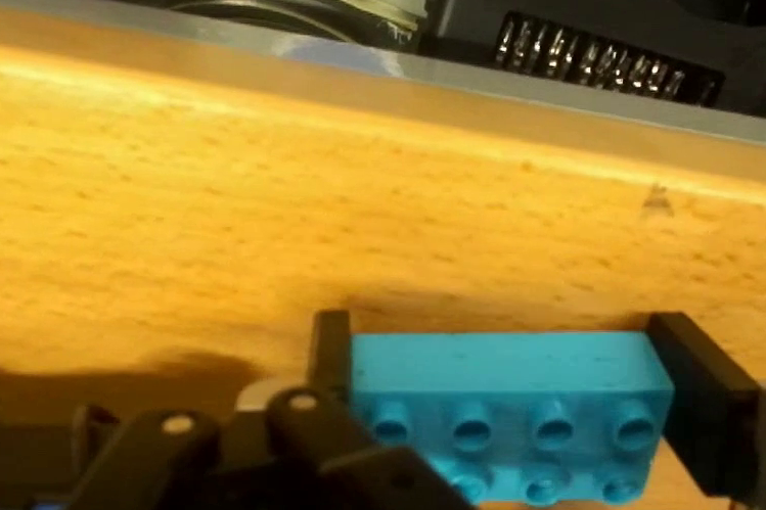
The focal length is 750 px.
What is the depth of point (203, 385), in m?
0.18
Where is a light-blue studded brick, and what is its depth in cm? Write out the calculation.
Position in the image: (529, 363)
Opposite edges: (511, 333), (512, 501)
Apparent size = √((512 - 511)² + (501 - 333)²) = 168 px
Physical size ≈ 3.6 cm
Distance = focal length · physical size / apparent size = 750 · 3.6 / 168 = 16.1 cm
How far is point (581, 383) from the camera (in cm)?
14.9
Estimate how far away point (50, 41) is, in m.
0.15
